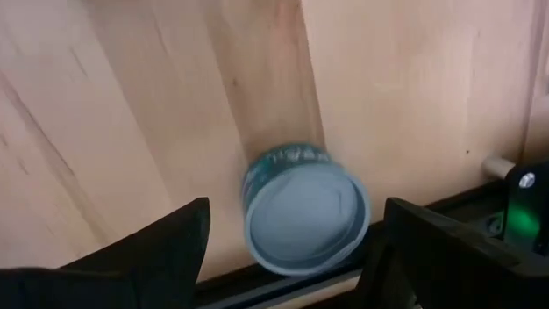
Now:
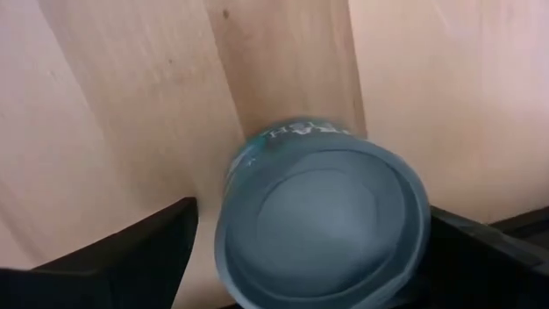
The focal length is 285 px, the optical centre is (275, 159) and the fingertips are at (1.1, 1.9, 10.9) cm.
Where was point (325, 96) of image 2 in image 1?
[298, 127]
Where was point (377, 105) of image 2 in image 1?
[333, 130]
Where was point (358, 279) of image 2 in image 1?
[328, 246]
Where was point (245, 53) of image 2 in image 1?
[247, 106]
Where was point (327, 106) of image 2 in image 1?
[299, 132]
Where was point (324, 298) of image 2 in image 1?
[309, 257]
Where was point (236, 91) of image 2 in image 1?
[241, 130]
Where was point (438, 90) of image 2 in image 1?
[374, 120]
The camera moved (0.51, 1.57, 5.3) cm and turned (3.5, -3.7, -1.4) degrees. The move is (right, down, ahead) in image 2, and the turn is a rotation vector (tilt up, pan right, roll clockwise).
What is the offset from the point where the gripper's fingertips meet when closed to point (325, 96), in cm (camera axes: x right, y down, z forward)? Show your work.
Same point in image 1: (298, 127)
Lens distortion: small
With the camera's turn undone = (298, 127) rotated by (-3.5, 3.7, 1.4) degrees = (317, 145)
Shift in y = 145 - 96 = 49 px
Pixels from centre = 145 - 159 = -14 px
Depth = (focal length * move down - pixels from centre * move ahead) / shift = (285 * 1.57 - (-14) * 5.3) / 49 = (447.45 - (-74.2)) / 49 = 521.65 / 49 = 10.6 cm
Right of the camera = (x - centre x) * depth / focal length = (325 - 275) * 10.6 / 285 = 1.9 cm
Down from the camera = (y - centre y) * depth / focal length = (96 - 159) * 10.6 / 285 = -2.3 cm
From the fingertips = (right, down, depth) - fingertips = (1.9, -2.3, 10.6) - (1.1, 1.9, 10.9) = (0.8, -4.2, -0.3) cm
If I closed now, would that point be between the fingertips? no
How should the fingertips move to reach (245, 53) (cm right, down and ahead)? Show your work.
Same point in image 1: (247, 106)
Lens distortion: small
With the camera's turn undone = (247, 106) rotated by (-3.5, 3.7, 1.4) degrees = (267, 124)
Shift in y = 124 - 53 = 71 px
Pixels from centre = 124 - 159 = -35 px
Depth = (focal length * move down - pixels from centre * move ahead) / shift = (285 * 1.57 - (-35) * 5.3) / 71 = (447.45 - (-185.5)) / 71 = 632.95 / 71 = 8.9 cm
Right of the camera = (x - centre x) * depth / focal length = (245 - 275) * 8.9 / 285 = -0.9 cm
Down from the camera = (y - centre y) * depth / focal length = (53 - 159) * 8.9 / 285 = -3.3 cm
From the fingertips = (right, down, depth) - fingertips = (-0.9, -3.3, 8.9) - (1.1, 1.9, 10.9) = (-2.0, -5.2, -2.0) cm
If I closed now, would that point be between the fingertips? no
